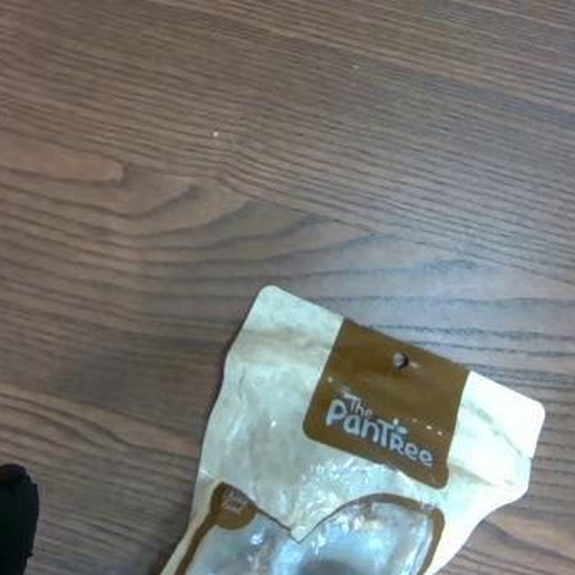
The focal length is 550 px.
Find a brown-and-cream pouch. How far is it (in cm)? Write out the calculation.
Pixel: (370, 444)
Opposite edges: (204, 444), (468, 534)
Size in the image = sqrt((468 - 204)^2 + (534 - 444)^2) = 279 px
Real size: about 13.5 cm
Distance from the camera = focal length * real size / size in the image = 550 * 13.5 / 279 = 26.6 cm
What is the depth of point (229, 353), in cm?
26.8
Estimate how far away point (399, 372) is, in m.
0.270
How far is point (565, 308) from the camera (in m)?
0.285
